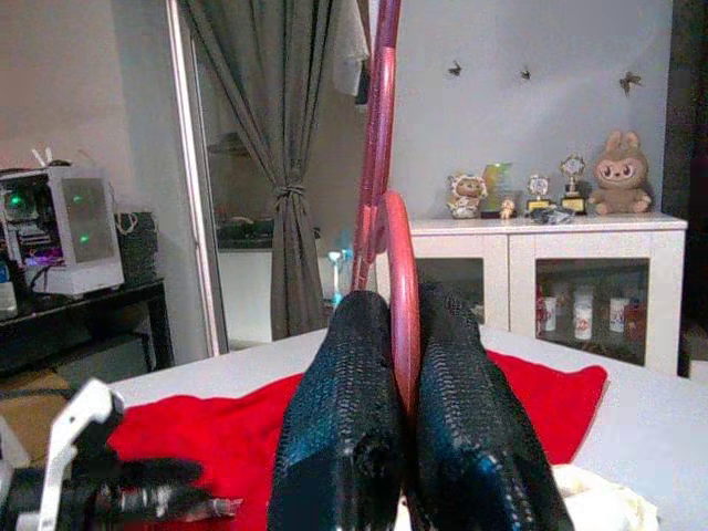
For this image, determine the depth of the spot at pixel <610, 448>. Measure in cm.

47.6

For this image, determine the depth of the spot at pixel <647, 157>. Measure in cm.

126.7

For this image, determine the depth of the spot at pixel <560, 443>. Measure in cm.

49.2

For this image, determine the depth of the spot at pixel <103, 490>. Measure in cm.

33.8

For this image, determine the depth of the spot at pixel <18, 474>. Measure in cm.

33.6

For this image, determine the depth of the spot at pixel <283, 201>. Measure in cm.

168.4

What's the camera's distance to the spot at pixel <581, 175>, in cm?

131.6

